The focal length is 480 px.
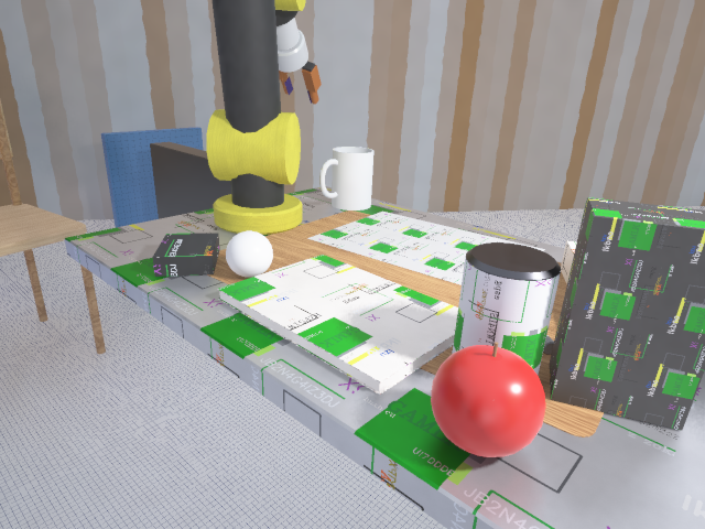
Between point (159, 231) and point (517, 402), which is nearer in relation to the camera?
point (517, 402)

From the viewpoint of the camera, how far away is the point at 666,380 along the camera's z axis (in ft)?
1.176

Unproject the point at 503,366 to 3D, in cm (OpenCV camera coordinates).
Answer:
(9.9, 6.7, 31.7)

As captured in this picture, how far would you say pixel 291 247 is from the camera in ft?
2.306

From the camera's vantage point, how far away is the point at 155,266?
0.585m

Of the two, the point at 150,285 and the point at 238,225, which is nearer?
the point at 150,285

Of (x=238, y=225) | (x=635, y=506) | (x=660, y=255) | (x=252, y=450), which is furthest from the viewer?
(x=252, y=450)

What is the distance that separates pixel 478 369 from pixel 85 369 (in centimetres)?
161.7

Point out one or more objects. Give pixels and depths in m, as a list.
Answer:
- box (186, 255): 0.587 m
- ball (249, 254): 0.566 m
- book (348, 319): 0.484 m

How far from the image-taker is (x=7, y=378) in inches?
60.17

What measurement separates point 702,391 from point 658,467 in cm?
12.7

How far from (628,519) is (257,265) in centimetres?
42.4

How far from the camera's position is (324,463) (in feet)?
4.116

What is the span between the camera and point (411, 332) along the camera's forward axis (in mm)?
464

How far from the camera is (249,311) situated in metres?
0.504

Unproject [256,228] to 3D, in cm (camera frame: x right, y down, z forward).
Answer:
(-14.7, -5.5, 74.0)

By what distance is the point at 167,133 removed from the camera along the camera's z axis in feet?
8.367

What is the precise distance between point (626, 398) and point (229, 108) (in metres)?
0.606
